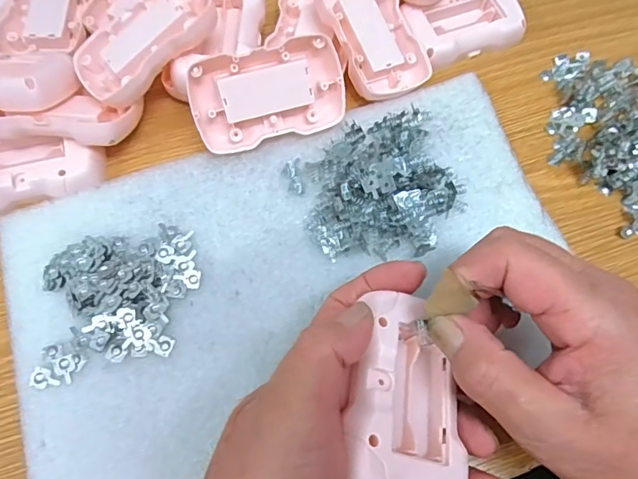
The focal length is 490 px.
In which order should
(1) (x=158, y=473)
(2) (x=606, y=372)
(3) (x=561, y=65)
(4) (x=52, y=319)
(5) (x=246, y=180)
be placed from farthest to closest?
1. (3) (x=561, y=65)
2. (5) (x=246, y=180)
3. (4) (x=52, y=319)
4. (1) (x=158, y=473)
5. (2) (x=606, y=372)

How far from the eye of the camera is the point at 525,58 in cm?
34.4

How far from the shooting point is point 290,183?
289 mm

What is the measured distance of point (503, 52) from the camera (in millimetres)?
343

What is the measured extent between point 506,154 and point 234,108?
0.552 ft

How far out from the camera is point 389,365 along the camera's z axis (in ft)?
0.656

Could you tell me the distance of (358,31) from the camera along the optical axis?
0.310m

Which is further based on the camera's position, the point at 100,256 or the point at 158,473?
the point at 100,256

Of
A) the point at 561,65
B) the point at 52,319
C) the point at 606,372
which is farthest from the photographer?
the point at 561,65

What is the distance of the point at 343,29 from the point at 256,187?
4.56 inches

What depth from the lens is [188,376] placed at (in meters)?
0.251

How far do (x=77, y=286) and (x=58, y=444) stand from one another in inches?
3.06

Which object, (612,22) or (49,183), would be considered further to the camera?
(612,22)

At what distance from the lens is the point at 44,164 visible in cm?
28.7

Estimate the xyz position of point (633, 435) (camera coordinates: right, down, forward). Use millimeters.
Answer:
(109, 68, 169)

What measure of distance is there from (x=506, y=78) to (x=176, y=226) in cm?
24.3

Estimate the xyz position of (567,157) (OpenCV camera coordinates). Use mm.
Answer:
(161, -53, 315)

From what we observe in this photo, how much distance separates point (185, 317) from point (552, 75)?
291mm

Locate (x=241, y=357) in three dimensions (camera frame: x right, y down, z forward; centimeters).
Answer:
(-4.1, 6.2, 25.5)

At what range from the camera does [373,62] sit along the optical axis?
30.7 centimetres

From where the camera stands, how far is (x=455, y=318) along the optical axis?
0.647 feet

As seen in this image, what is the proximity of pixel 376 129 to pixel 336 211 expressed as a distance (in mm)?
61

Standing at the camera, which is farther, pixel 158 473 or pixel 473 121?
pixel 473 121
